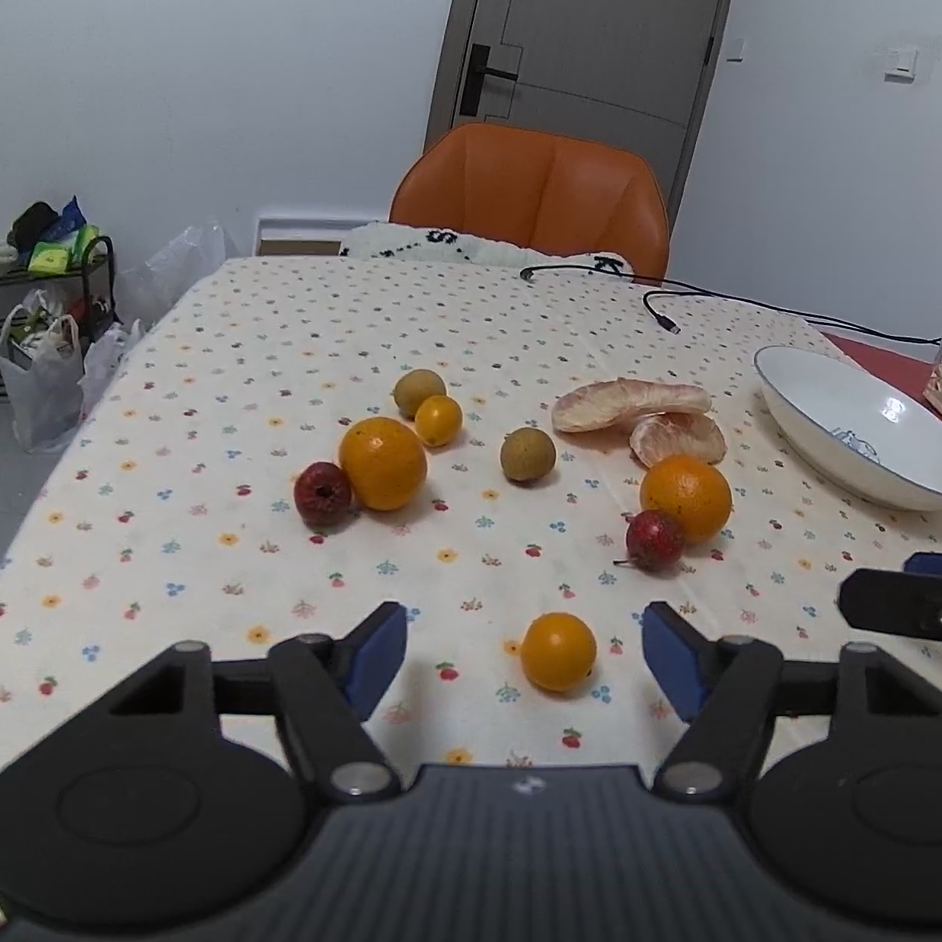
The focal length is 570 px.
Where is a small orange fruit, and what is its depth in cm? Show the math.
Position in the image: (557, 648)
Opposite edges: (542, 688), (574, 615)
Size in the image = sqrt((574 - 542)^2 + (688 - 615)^2) = 80 px
Physical size ≈ 2.6 cm
Depth = focal length * physical size / size in the image = 570 * 2.6 / 80 = 18.5 cm
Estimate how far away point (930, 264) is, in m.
0.897
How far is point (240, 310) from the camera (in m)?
0.388
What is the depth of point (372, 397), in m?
0.315
